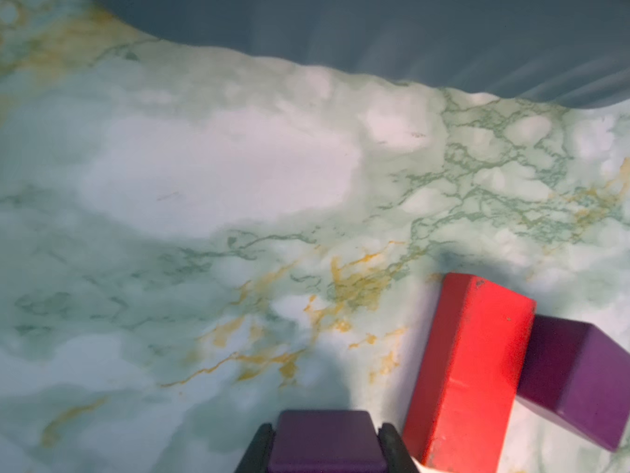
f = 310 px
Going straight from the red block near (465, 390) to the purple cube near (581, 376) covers 3.5 cm.
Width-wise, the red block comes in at 3.3 cm.
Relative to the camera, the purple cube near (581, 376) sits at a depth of 10.0 cm.
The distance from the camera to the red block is 10.5 cm.
